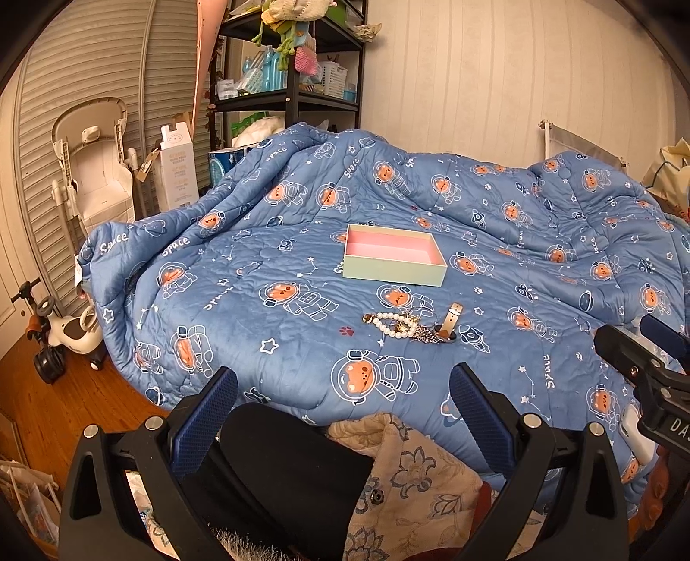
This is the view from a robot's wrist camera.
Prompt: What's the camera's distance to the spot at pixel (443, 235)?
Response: 651mm

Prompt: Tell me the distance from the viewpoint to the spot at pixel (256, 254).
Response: 550mm

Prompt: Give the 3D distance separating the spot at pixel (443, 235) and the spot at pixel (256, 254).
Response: 465mm

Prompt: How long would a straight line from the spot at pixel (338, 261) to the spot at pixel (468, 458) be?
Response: 430mm

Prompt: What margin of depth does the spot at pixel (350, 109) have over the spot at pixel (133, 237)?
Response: 886mm

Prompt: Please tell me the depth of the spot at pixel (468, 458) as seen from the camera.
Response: 241mm

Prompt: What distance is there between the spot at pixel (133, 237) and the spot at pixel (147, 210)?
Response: 1123mm

